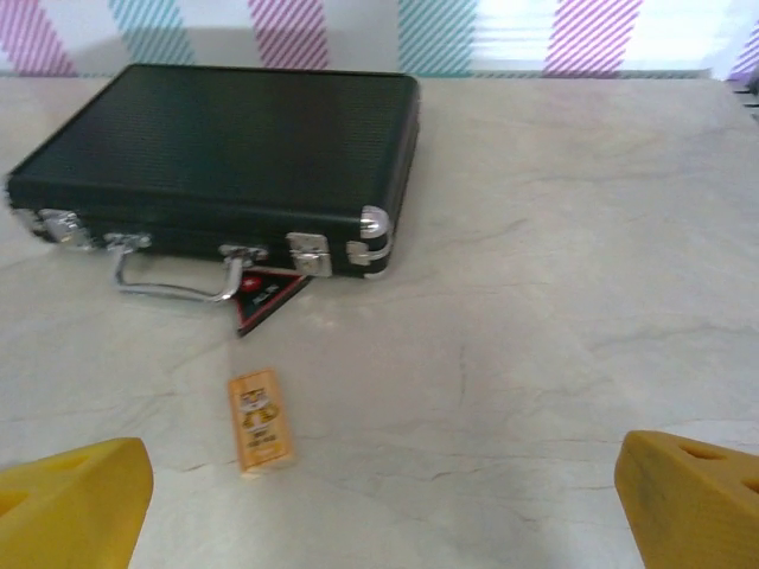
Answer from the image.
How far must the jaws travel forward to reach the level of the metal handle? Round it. Around 9 in.
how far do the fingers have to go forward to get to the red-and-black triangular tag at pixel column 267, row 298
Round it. Around 9 in.
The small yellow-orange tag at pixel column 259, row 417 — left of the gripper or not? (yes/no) Yes.
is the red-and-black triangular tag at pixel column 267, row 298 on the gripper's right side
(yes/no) No.
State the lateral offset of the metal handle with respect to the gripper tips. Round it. Left 6 in.
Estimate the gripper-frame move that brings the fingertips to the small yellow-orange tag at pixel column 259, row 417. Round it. Left 3 in, down 4 in and forward 5 in.
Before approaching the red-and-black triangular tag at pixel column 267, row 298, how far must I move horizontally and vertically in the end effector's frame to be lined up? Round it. Left 3 in and down 3 in.
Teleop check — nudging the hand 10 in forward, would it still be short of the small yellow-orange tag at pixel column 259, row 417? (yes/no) No.
